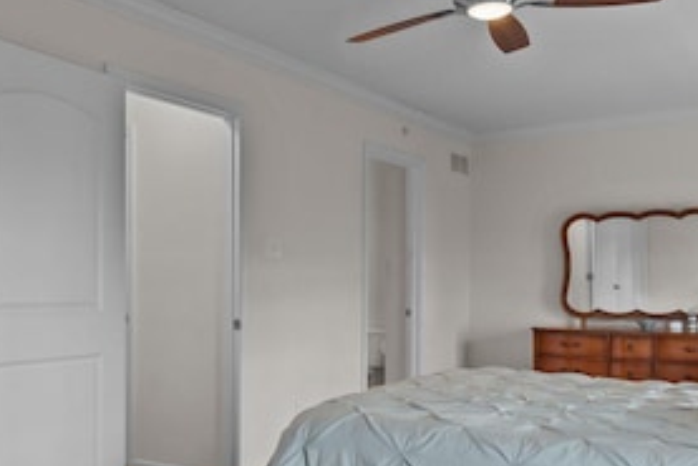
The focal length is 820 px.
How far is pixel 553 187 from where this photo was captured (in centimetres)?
637

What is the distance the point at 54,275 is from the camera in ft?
11.1

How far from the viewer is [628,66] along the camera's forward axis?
474 centimetres

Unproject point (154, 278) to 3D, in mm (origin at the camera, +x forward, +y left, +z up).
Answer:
(4982, 1158, -286)

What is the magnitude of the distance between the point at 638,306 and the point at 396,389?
3.43 metres

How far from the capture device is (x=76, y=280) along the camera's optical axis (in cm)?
348

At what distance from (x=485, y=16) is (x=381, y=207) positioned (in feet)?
12.8

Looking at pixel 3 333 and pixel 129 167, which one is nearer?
pixel 3 333

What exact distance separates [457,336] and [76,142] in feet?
12.4

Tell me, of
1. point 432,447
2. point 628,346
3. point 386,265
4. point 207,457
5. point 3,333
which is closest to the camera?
point 432,447

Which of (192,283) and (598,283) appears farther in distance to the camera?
(598,283)

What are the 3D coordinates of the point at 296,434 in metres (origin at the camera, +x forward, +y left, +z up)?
(2.60, 0.17, -0.65)

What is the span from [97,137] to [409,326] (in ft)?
10.1

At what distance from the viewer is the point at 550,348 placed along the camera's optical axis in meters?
5.99

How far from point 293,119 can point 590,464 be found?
325cm

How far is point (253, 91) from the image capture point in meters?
4.62

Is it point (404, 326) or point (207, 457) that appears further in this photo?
point (404, 326)

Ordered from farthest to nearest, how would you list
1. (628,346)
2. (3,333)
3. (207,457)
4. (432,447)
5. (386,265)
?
(386,265), (628,346), (207,457), (3,333), (432,447)

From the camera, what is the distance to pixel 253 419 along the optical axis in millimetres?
4484

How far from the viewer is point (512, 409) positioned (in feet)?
8.81

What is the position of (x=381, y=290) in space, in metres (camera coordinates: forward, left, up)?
(6.69, -0.27, -0.49)

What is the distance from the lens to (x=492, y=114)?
237 inches

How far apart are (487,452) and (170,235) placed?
313 centimetres
